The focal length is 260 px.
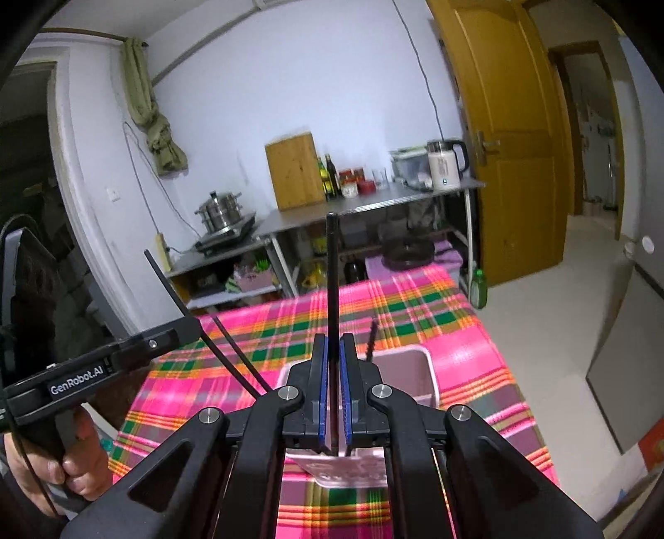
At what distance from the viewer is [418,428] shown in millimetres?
61

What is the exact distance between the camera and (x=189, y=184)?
1539mm

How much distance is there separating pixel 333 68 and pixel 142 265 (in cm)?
162.8

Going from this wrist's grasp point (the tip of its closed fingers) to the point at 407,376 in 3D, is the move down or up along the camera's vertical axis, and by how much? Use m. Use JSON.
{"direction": "down", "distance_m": 0.065}

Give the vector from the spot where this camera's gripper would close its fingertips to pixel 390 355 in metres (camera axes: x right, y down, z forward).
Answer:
(0.057, 0.039, 0.109)

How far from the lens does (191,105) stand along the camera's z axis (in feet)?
4.103

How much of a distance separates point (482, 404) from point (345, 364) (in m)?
0.295

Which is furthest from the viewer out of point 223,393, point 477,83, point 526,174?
point 526,174

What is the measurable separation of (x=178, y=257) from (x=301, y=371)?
1.704 m

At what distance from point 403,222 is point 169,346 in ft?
5.005

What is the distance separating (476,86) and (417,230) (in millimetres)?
960

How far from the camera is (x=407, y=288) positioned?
22.00 inches

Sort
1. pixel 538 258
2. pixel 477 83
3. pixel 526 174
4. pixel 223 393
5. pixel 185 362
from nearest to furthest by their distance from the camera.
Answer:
pixel 223 393
pixel 185 362
pixel 477 83
pixel 526 174
pixel 538 258

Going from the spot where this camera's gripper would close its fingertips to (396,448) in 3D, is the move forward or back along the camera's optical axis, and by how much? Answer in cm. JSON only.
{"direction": "back", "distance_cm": 7.3}

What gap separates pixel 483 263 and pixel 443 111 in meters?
1.010

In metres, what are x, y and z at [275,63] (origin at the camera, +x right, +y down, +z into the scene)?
(-0.350, -1.363, 1.158)

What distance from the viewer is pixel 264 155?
1466 mm

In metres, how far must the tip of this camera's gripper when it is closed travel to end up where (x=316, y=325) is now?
0.408

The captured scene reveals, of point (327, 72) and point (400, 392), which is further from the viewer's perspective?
point (327, 72)

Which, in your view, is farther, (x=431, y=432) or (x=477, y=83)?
(x=477, y=83)

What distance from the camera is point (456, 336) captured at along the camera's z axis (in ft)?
1.279

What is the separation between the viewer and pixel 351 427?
0.068m

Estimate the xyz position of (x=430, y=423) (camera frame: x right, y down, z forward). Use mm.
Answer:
(31, 45, 66)

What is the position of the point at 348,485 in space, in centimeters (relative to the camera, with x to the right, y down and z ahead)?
(2.2, 24.7, 23.1)

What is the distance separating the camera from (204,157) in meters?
1.453

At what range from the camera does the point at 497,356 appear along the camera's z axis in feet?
1.048

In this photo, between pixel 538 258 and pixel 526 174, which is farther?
pixel 538 258
